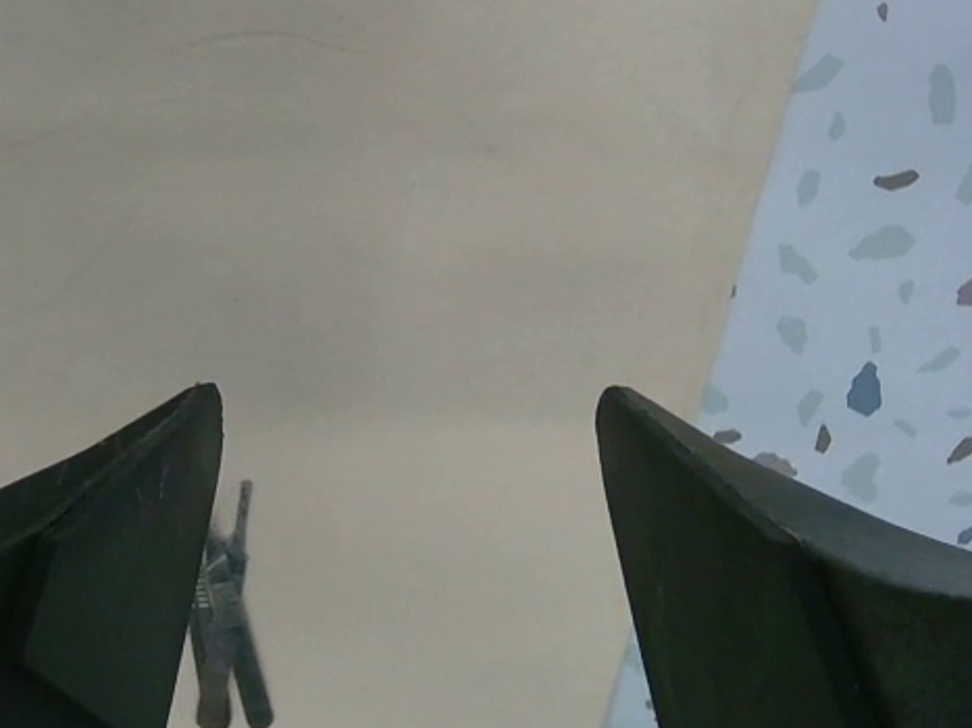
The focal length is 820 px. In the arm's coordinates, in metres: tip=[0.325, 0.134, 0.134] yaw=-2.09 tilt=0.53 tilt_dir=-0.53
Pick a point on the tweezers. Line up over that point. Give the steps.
Tweezers: at (223, 627)
Going straight down, the gripper lands at: (410, 232)
Offset right in the image ≈ -0.075 m
Offset up in the image ≈ -0.165 m
Image right, in the arm's axes = (cos(yaw), sin(yaw)) = (cos(-2.09), sin(-2.09)) = (-0.496, -0.868)
Image up, in the arm's axes = (-sin(yaw), cos(yaw)) = (0.868, -0.496)
Move = offset right · image right + offset up · image up = -0.075 · (-0.496, -0.868) + (-0.165) · (0.868, -0.496) = (-0.106, 0.147) m
Goal = tip + move = (0.325, 0.134) + (-0.106, 0.147) = (0.219, 0.281) m
Length of the move = √((-0.106)² + 0.147²) = 0.181 m
Already lined up (within 0.02 m)? 0.181 ≥ 0.02, so no
